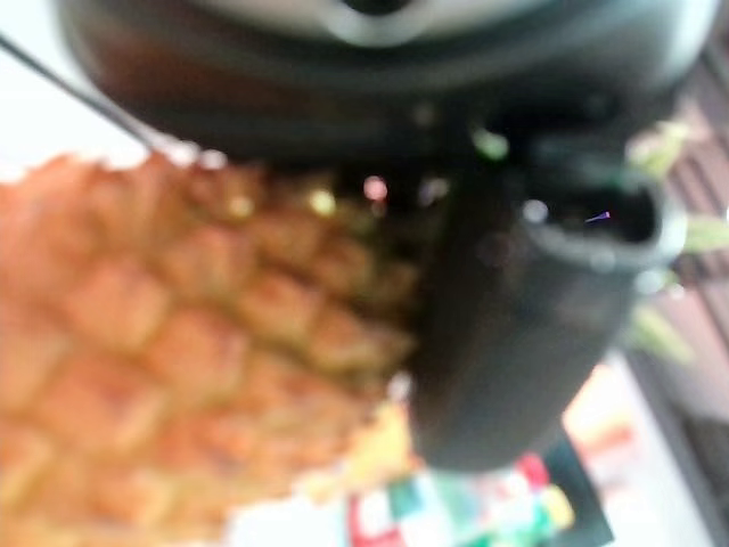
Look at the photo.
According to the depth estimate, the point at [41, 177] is 0.086 m from the camera.
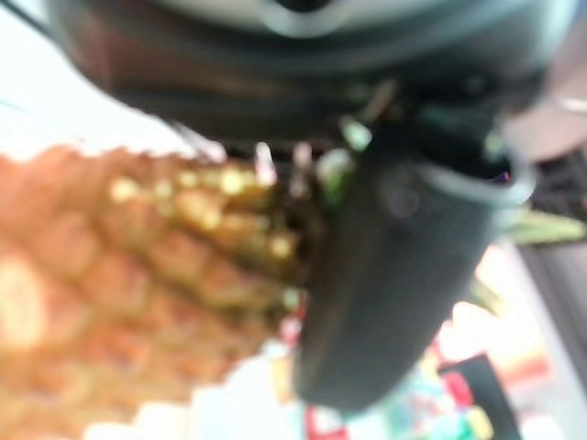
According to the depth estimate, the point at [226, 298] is 0.092 m from the camera.
